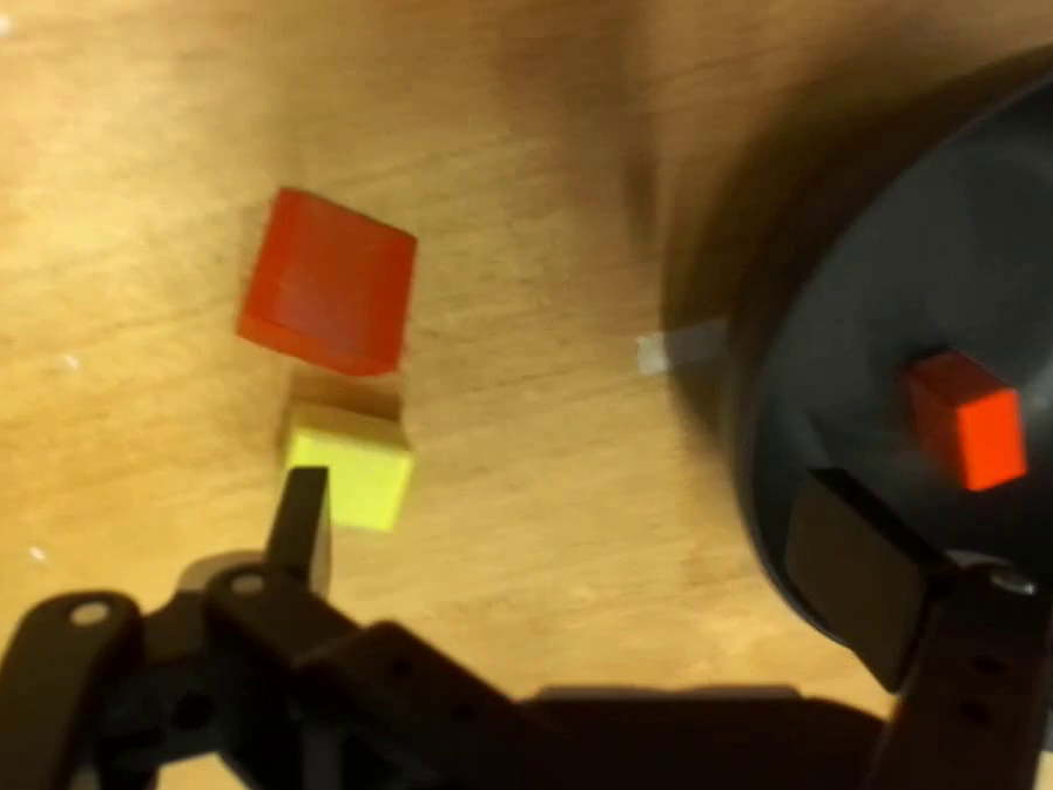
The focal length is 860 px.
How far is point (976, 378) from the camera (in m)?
0.254
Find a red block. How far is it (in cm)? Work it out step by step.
Position in the image: (331, 283)
Endpoints: (257, 262), (407, 308)
Apparent span = √((407 − 257)² + (308 − 262)²) = 157 px
Physical span ≈ 4.0 cm
Depth = focal length × physical span / apparent span = 860 × 4.0 / 157 = 21.9 cm
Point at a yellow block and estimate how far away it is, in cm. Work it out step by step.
Position in the image: (346, 441)
Endpoints: (286, 455), (408, 483)
Apparent span = √((408 − 286)² + (483 − 455)²) = 125 px
Physical span ≈ 3.5 cm
Depth = focal length × physical span / apparent span = 860 × 3.5 / 125 = 24.1 cm
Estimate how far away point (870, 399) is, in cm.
27.6
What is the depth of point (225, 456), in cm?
27.3
